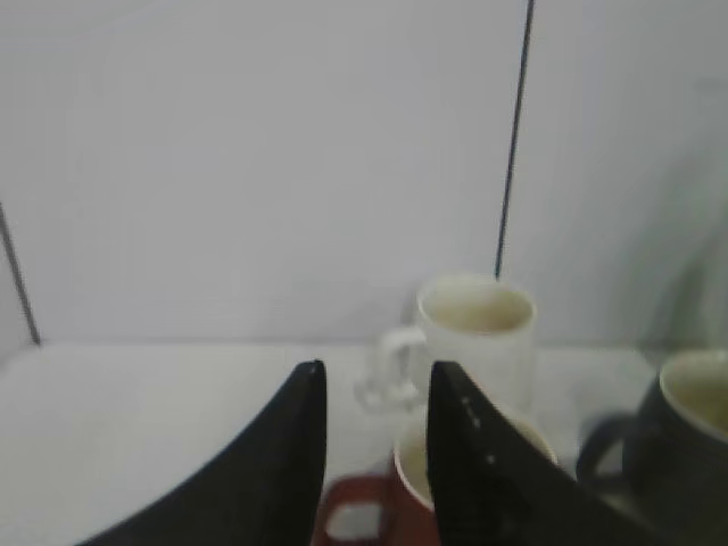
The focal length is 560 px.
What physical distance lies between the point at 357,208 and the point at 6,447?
0.294 m

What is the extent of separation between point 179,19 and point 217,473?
0.362m

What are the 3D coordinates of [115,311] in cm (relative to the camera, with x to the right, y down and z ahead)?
(-21.0, 4.8, 47.5)

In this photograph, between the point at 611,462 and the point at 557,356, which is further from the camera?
the point at 557,356

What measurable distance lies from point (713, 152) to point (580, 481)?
254mm

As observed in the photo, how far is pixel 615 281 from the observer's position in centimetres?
45.9

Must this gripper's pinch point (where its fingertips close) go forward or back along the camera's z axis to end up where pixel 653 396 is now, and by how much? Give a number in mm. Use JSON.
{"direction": "forward", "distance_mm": 199}

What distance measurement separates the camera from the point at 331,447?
0.382 m

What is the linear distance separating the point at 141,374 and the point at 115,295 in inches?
2.79

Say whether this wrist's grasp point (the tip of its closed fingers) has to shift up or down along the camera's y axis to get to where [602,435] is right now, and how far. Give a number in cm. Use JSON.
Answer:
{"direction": "down", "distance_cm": 6.6}

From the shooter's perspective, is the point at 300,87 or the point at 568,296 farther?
the point at 568,296

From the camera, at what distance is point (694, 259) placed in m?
0.449

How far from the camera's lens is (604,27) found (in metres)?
0.368

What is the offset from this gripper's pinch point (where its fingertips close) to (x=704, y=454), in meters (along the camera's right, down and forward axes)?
(0.170, 0.066, 0.166)

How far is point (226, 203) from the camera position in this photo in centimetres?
43.0

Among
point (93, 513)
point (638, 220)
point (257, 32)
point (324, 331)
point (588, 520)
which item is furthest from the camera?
point (324, 331)

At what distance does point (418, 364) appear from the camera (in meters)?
0.391

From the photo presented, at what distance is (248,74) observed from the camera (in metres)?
0.386

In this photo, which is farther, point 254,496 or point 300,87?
point 300,87

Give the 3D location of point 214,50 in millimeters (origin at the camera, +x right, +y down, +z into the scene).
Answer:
(-101, -137, 379)

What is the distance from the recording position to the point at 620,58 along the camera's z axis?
0.377 metres

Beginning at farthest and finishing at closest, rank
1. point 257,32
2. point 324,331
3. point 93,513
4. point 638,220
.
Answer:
point 324,331, point 638,220, point 257,32, point 93,513

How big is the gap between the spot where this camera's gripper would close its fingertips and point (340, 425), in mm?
293

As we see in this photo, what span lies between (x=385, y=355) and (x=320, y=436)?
0.273 m

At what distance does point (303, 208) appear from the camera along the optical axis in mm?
432

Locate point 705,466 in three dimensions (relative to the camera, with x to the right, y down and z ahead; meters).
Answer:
(0.174, 0.108, 0.287)

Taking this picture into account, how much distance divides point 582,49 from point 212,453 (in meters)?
0.365
